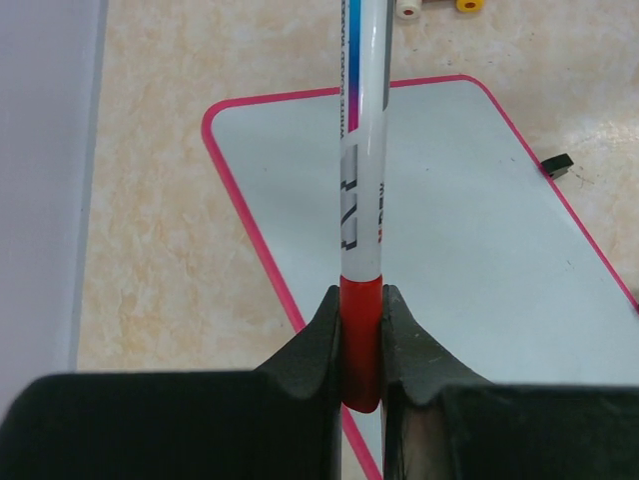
What's the distance from my viewpoint to the spot at x=621, y=327?
The image puts the spot at x=621, y=327 at a depth of 310 mm.
Estimate the distance from the camera to the spot at x=303, y=104.
The z-distance from the camera to the spot at x=303, y=104 is 307 mm.
Could you estimate how much farther the spot at x=317, y=243 is from the camera than the spot at x=362, y=98?
Behind the spot at x=362, y=98, at a greater camera distance, sits the spot at x=317, y=243, by 170 mm.
Relative to the camera, is the spot at x=139, y=27 nearer than the spot at x=469, y=56?
No.
how far between the spot at x=139, y=27 and the spot at x=127, y=122
The distance separating the spot at x=139, y=27 and the spot at x=127, y=122 is roughly 132 mm.
How far is the spot at x=127, y=122 from me, looking through this camera?
From the viewpoint of this photo, the spot at x=127, y=122 is 607 mm away.
